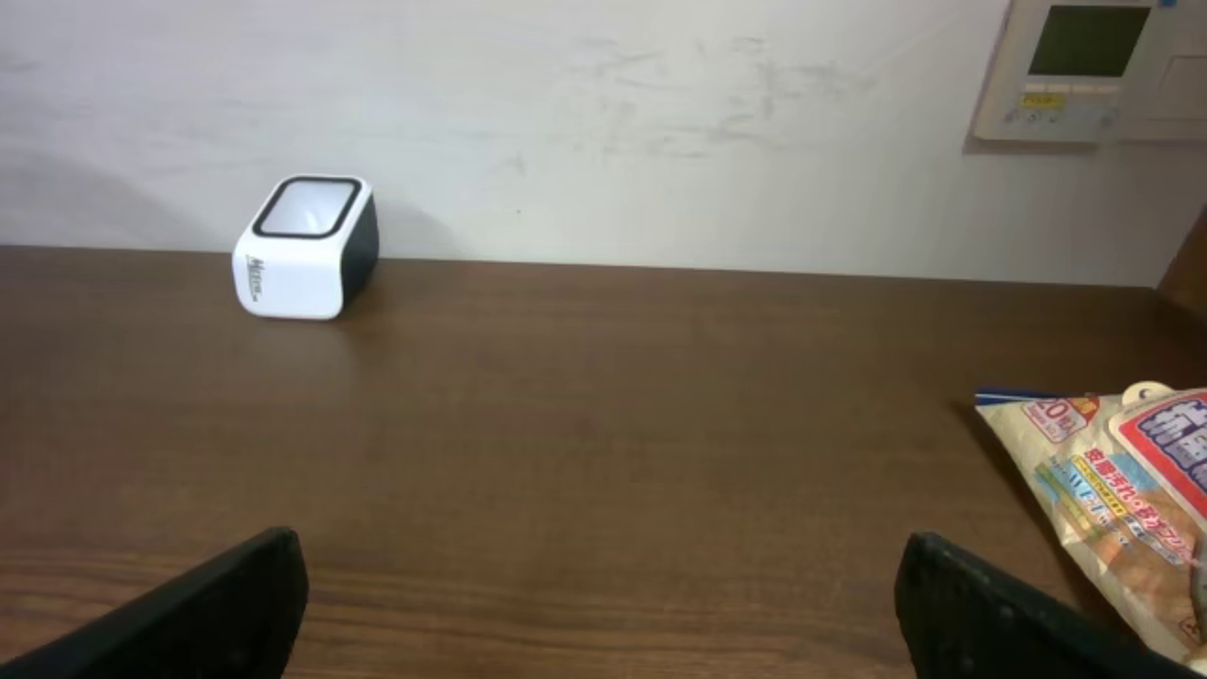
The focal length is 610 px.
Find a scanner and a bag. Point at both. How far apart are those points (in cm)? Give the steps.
Scanner: at (304, 248), depth: about 49.0 cm
Bag: at (1113, 480), depth: about 30.8 cm
Offset across the image: about 51.8 cm
Depth offset = 49.0 - 30.8 = 18.2 cm
Distance = sqrt(offset across the image^2 + depth offset^2) = sqrt(51.8^2 + 18.2^2) = 54.9 cm
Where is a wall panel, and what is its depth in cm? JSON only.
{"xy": [1096, 66], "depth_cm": 52.5}
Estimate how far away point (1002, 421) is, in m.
0.37
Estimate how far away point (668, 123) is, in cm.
56.9
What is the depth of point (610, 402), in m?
0.42
